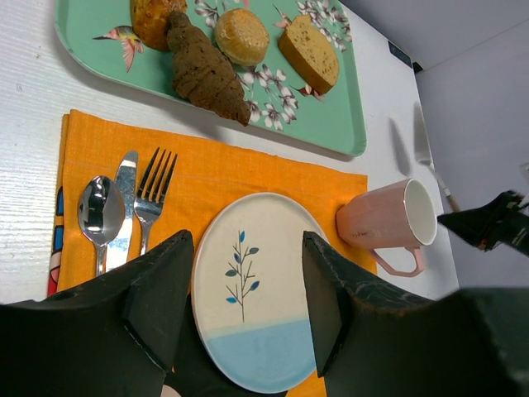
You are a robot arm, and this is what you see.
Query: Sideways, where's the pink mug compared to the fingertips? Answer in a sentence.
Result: Measured sideways from the fingers, the position of the pink mug is 166mm to the right.
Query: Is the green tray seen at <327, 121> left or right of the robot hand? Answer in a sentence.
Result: In this image, the green tray sits on the gripper's right.
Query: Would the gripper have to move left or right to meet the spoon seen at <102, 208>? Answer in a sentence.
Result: To center on the spoon seen at <102, 208>, the arm must translate left.
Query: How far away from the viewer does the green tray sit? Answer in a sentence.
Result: The scene depth at the green tray is 505mm.
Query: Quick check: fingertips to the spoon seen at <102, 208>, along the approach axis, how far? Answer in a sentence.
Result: The approach depth from the fingertips to the spoon seen at <102, 208> is about 73mm.
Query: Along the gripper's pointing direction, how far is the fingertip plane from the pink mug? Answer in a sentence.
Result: Depth-wise, along the approach, the pink mug lies in front of the fingers by 151mm.
